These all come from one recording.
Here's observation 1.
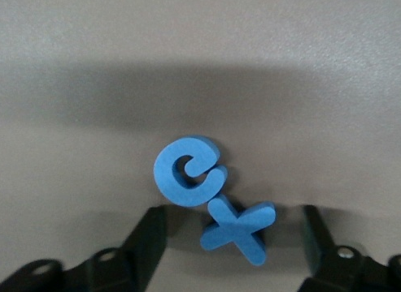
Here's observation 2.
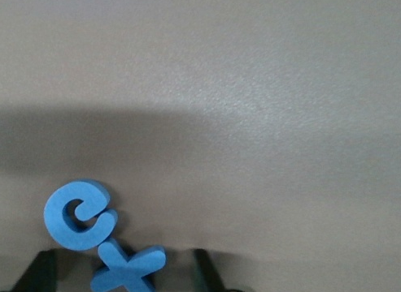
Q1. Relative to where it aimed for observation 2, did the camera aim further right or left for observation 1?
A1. Left.

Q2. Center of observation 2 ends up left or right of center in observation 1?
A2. Right.

